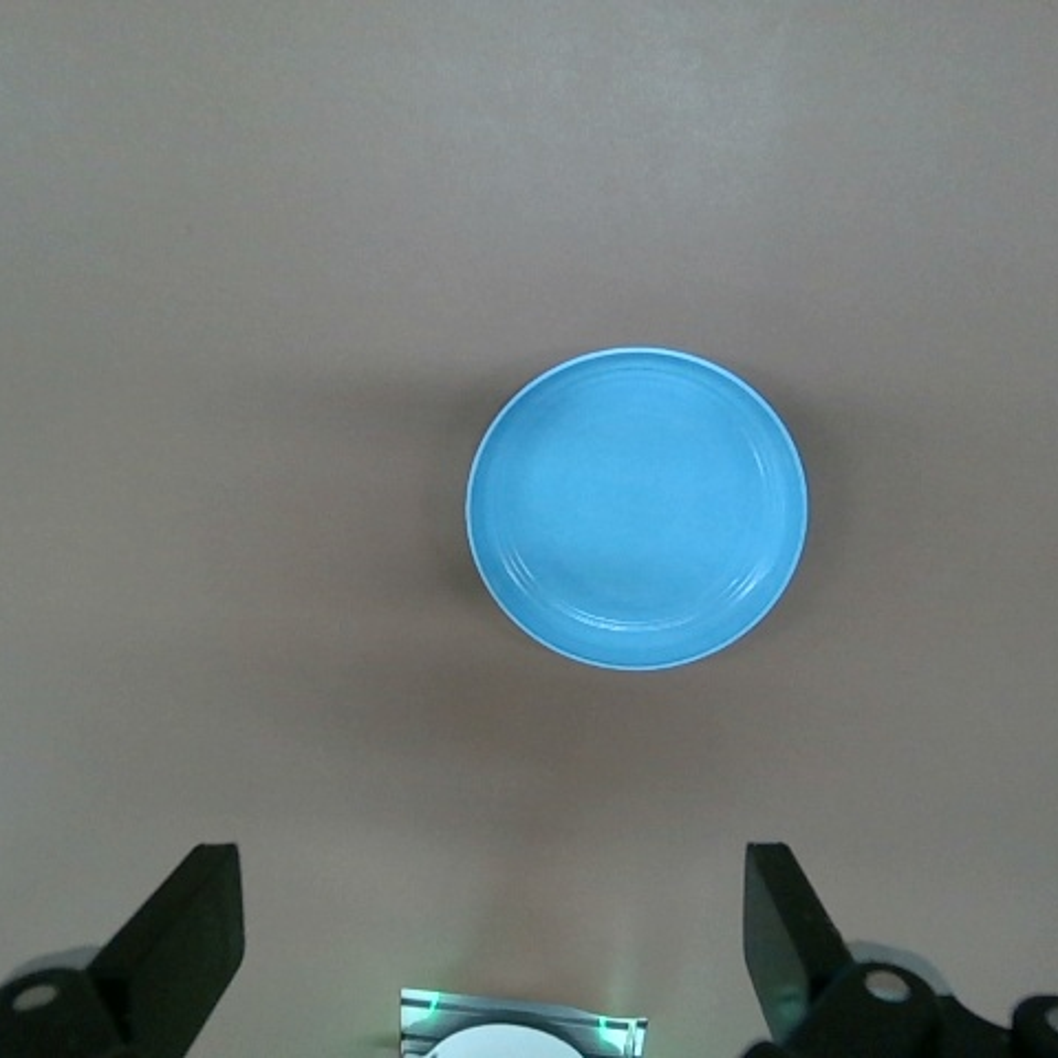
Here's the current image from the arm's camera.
**Question:** Estimate the blue plate located at (638, 483)'s real width, not how big it looks in the image.
**Answer:** 19.6 centimetres

